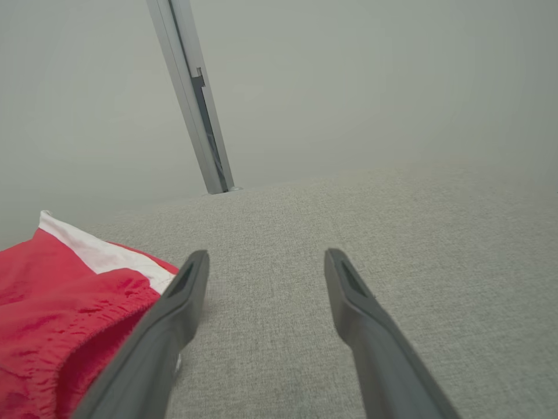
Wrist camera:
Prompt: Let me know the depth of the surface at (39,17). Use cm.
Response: 49.6 cm

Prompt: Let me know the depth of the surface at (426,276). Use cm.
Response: 19.9 cm

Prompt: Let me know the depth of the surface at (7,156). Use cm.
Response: 59.6 cm

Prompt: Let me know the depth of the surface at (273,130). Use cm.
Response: 65.0 cm

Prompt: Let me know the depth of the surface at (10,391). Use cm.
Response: 10.6 cm

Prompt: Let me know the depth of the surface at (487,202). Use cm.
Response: 27.6 cm

